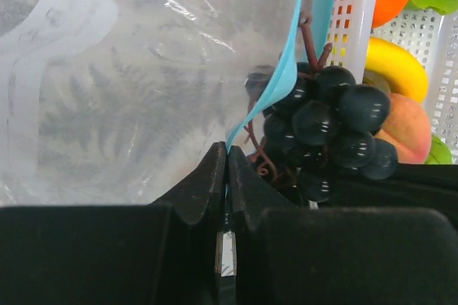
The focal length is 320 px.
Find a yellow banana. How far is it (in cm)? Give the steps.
Location: (388, 60)
Endpoints: (386, 80), (410, 53)
Size in pixels = √((410 − 386)² + (80 − 53)²) = 36 px
Real size ≈ 3.4 cm
Depth = focal length × real size / size in pixels = 320 × 3.4 / 36 = 30.2 cm
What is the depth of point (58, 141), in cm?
24.9
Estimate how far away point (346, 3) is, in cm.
22.9
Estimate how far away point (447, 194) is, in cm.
12.7
